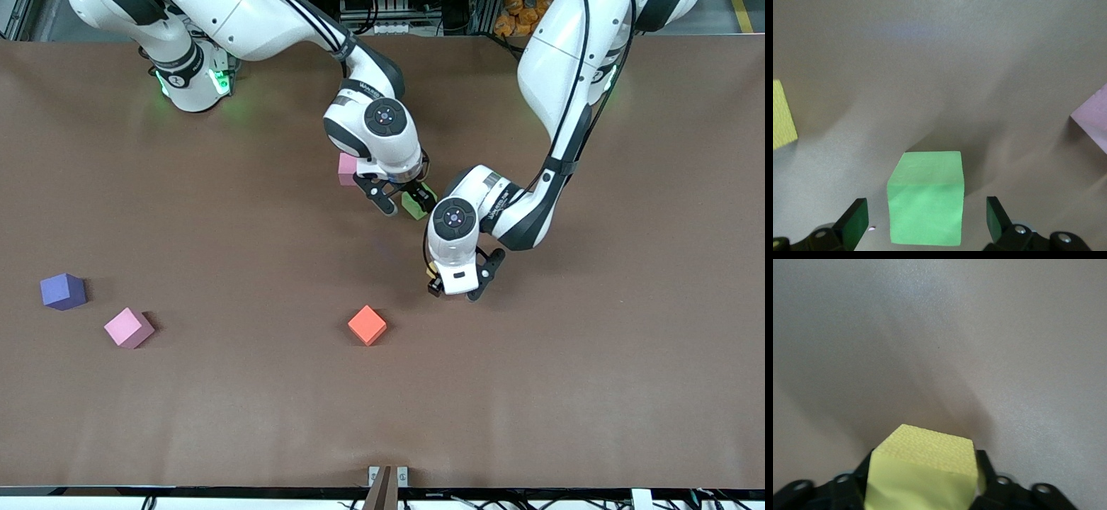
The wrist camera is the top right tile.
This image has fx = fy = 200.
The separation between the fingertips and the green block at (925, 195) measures 2.0 centimetres.
